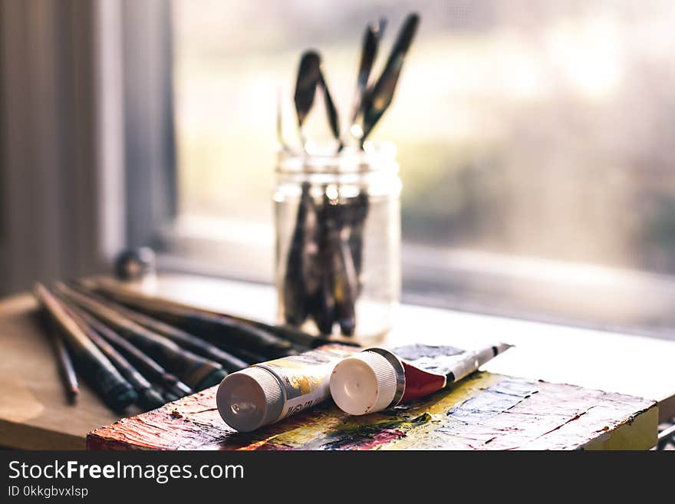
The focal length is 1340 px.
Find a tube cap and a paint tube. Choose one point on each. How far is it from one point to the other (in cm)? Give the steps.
Tube cap: at (249, 399), depth ≈ 64.2 cm
Paint tube: at (402, 373), depth ≈ 65.8 cm
Offset in the image plane ≈ 7.4 cm
Depth offset = 65.8 - 64.2 = 1.6 cm
Distance = sqrt(offset in the image plane^2 + depth offset^2) = sqrt(7.4^2 + 1.6^2) = 7.6 cm
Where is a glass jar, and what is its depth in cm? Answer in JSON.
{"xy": [337, 240], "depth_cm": 86.9}
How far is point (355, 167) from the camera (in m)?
0.88
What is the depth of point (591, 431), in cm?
63.5
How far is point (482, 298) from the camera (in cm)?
105.9
